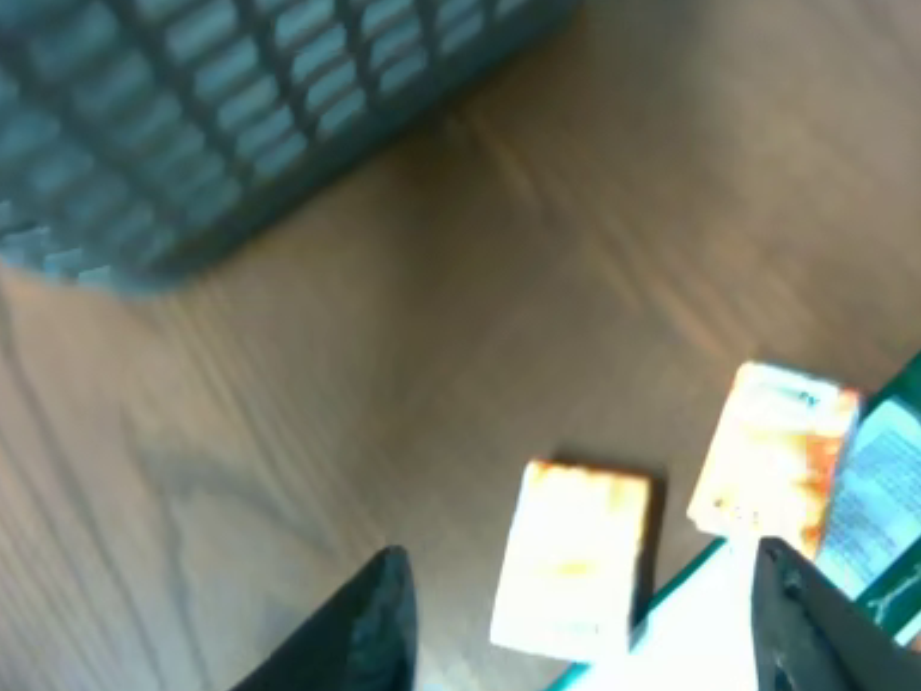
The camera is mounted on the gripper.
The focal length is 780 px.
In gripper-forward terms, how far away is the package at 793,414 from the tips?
21.3 cm

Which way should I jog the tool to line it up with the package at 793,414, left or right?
right

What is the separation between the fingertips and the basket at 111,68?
25.5 cm

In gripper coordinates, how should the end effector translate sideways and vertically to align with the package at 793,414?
9.3 cm to the right and 10.0 cm down

